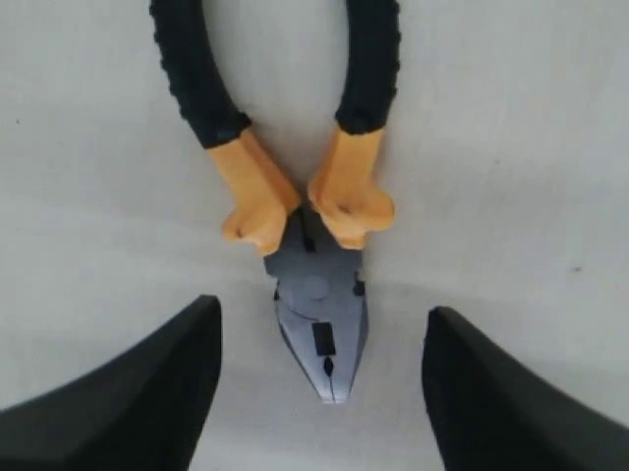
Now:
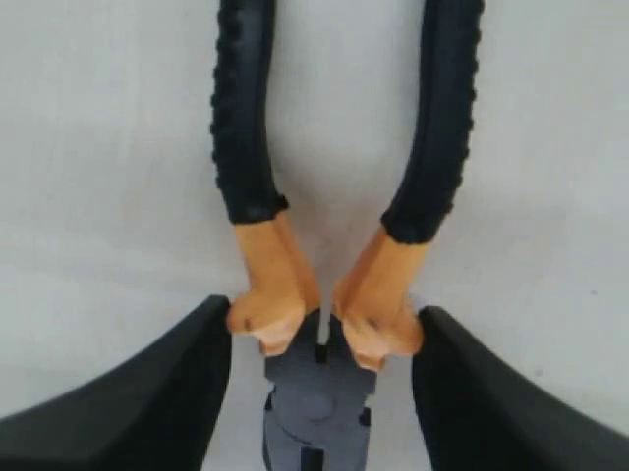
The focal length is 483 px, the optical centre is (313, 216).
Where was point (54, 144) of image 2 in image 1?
[76, 37]
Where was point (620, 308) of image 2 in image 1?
out of view
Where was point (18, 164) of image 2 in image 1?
[42, 59]
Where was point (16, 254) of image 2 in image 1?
[46, 156]
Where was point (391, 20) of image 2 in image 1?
out of view
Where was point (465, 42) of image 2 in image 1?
out of view
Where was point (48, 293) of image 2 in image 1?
[80, 196]
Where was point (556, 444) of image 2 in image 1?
on the gripper
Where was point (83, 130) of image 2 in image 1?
[104, 20]
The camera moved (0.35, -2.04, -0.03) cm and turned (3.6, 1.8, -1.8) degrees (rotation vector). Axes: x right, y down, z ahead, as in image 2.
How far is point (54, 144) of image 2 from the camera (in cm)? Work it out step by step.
Same point in image 1: (76, 37)
Lens distortion: small
With the camera's turn undone = (76, 37) rotated by (-3.6, -1.8, 1.8) degrees = (68, 61)
Parallax in y = 61 - 144 = -83 px
Pixels from centre = 61 - 216 = -155 px
Depth = (focal length × move down - pixels from centre × move ahead) / parallax = (483 × (-2.04) - (-155) × (-0.03)) / (-83) = (-985.32 - 4.65) / (-83) = -989.97 / (-83) = 11.9 cm
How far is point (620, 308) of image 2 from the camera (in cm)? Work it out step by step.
Same point in image 1: out of view, so can't triangulate
Depth by eye ≈ 14.0 cm
